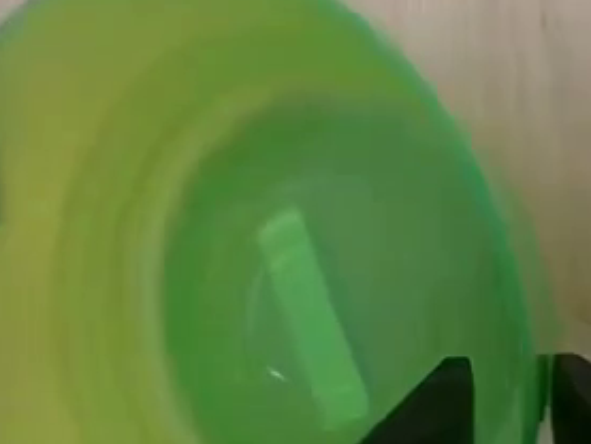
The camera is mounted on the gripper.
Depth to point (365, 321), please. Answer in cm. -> 13.3 centimeters from the camera.
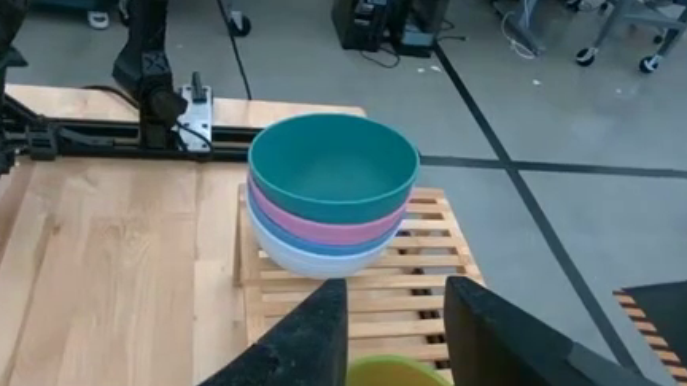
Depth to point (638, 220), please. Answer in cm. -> 239.2 centimeters from the camera.
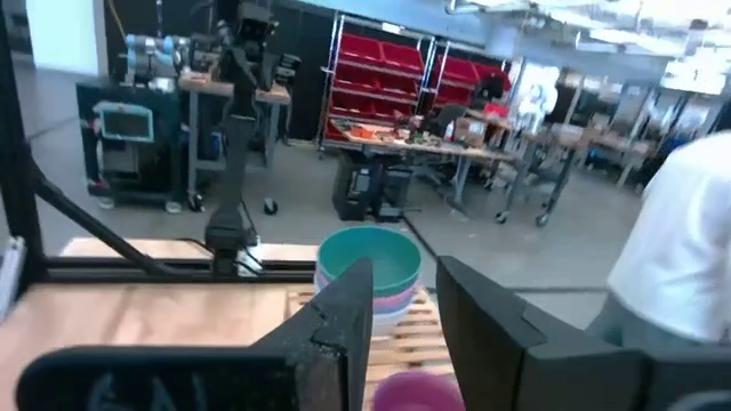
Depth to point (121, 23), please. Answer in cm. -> 399.0 centimeters from the camera.
